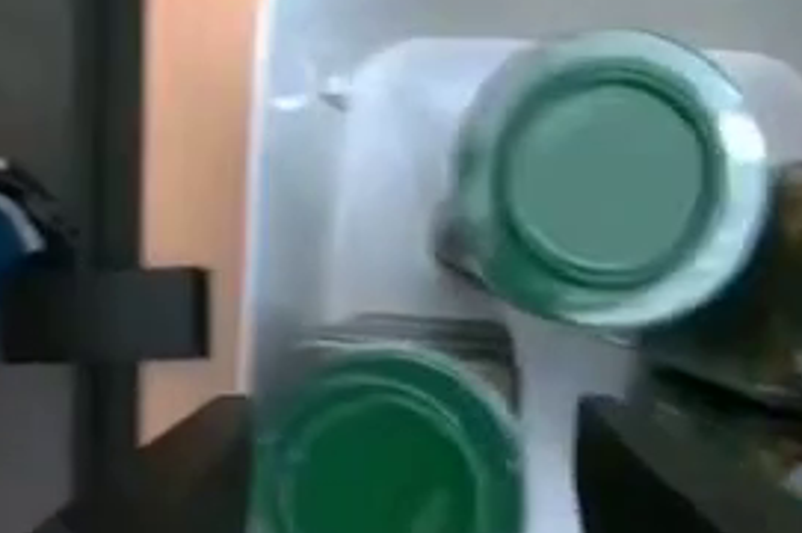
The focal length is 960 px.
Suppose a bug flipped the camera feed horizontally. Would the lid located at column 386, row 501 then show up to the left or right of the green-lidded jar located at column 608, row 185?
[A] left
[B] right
B

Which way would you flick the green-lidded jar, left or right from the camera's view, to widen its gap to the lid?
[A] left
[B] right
B

